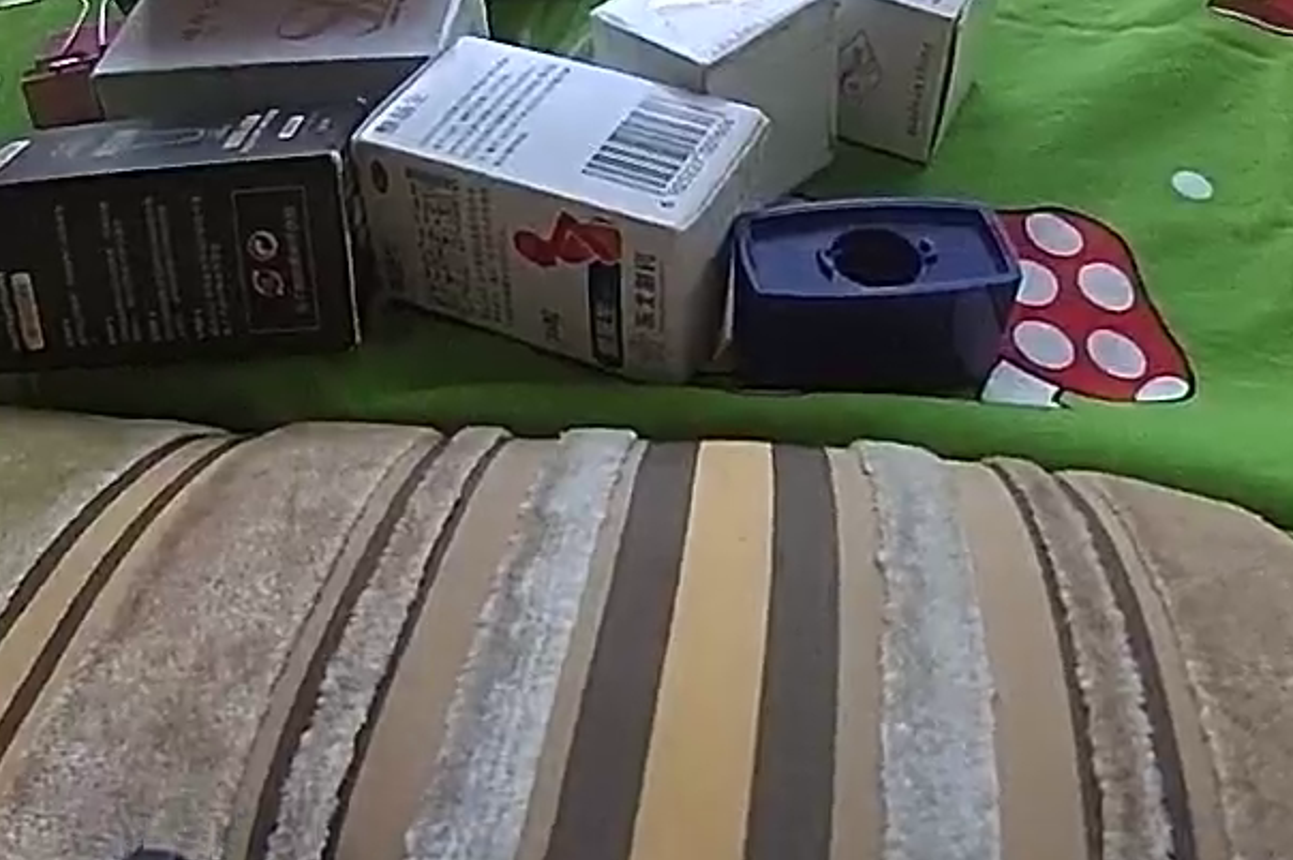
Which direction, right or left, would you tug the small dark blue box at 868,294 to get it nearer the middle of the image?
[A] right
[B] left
[B]
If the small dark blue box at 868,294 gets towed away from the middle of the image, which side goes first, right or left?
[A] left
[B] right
[B]
